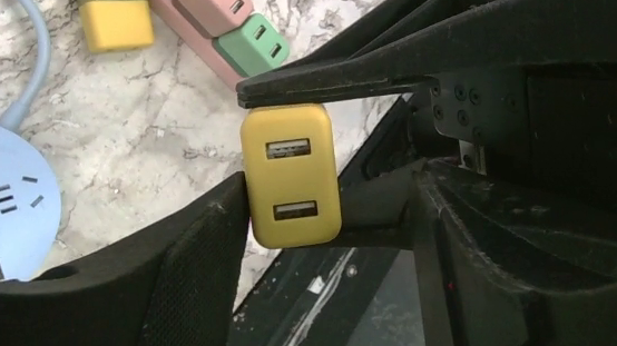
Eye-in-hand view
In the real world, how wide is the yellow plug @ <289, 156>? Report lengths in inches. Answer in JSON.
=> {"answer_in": 1.0}
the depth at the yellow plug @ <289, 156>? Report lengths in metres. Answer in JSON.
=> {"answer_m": 0.136}
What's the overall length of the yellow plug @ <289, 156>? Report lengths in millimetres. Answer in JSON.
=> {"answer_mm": 41}
